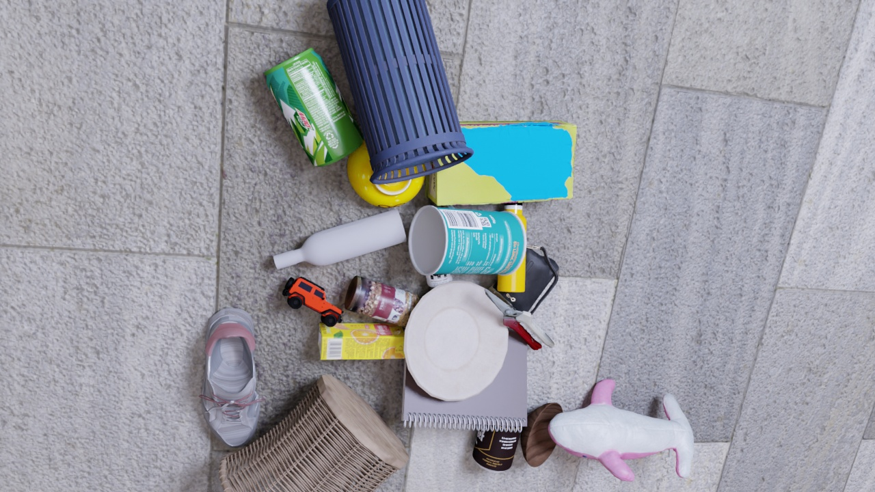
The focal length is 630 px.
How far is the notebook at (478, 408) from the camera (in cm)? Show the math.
Edge pixels: (402, 385), (526, 385)
Real span ~ 20.4 cm
Span in the image = 526 - 402 = 124 px
Distance from the camera = focal length * real span / span in the image = 630 * 20.4 / 124 = 103.6 cm
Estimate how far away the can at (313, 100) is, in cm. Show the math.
Edge pixels: (287, 59), (342, 158)
Real span ~ 15.5 cm
Span in the image = sqrt((342 - 287)**2 + (158 - 59)**2) = 113 px
Distance from the camera = focal length * real span / span in the image = 630 * 15.5 / 113 = 86.4 cm
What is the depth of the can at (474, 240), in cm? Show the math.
Edge pixels: (407, 240), (526, 240)
Real span ~ 17.6 cm
Span in the image = 526 - 407 = 119 px
Distance from the camera = focal length * real span / span in the image = 630 * 17.6 / 119 = 93.2 cm
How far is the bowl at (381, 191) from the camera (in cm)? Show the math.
Edge pixels: (348, 156), (416, 194)
Real span ~ 11.5 cm
Span in the image = sqrt((416 - 348)**2 + (194 - 156)**2) = 78 px
Distance from the camera = focal length * real span / span in the image = 630 * 11.5 / 78 = 92.9 cm
